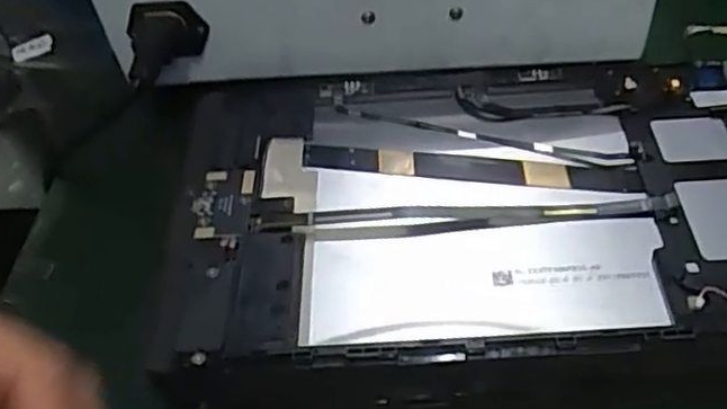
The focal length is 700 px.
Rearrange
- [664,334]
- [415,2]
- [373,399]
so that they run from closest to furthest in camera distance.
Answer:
[664,334]
[373,399]
[415,2]

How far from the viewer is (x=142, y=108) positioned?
1.430 feet

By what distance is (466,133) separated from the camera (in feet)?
1.023

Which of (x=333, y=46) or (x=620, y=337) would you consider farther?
(x=333, y=46)

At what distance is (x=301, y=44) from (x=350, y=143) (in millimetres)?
114

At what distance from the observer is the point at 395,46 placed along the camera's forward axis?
400mm

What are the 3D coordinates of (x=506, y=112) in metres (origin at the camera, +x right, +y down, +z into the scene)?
(0.065, -0.042, 0.317)

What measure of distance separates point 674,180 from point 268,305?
17.1cm

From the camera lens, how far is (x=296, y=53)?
16.02 inches

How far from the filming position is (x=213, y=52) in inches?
16.16

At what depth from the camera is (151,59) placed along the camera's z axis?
0.376m

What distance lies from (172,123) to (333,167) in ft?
0.546

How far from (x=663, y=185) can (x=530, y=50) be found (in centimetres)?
14.0

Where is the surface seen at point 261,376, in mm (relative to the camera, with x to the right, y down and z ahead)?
(-35, 60, 246)

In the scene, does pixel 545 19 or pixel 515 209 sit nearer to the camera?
pixel 515 209

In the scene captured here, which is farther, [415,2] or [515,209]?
[415,2]

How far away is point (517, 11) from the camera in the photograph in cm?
37.8

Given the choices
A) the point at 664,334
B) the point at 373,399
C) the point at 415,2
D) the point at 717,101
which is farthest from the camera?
the point at 415,2

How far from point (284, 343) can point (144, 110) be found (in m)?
0.242

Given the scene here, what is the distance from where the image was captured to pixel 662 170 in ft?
0.934

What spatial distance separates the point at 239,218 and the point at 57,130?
0.787 feet

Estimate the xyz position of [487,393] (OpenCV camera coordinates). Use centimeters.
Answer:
(4.6, 7.0, 25.6)

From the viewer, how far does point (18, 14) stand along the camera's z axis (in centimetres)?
59.4
